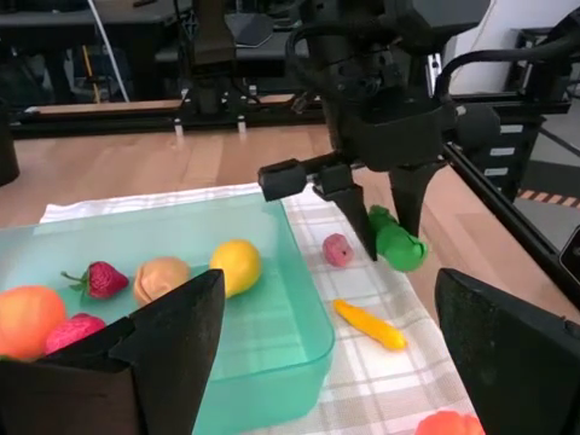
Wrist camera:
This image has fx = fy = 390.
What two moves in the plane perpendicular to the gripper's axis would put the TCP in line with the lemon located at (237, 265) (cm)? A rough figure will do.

6 cm left / 9 cm down

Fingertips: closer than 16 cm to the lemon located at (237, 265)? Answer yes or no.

no

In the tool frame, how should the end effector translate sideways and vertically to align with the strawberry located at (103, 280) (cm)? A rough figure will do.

17 cm left / 10 cm down

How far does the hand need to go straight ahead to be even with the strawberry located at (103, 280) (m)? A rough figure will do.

0.20 m

